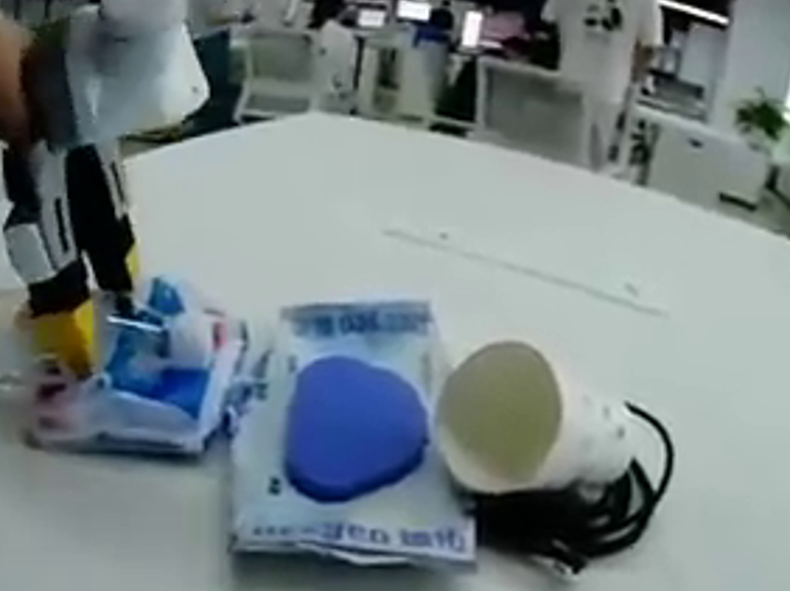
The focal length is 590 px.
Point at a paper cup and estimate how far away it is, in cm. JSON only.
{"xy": [522, 424], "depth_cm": 25.0}
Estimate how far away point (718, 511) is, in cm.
31.1
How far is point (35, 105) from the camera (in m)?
0.199
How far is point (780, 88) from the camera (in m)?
4.464
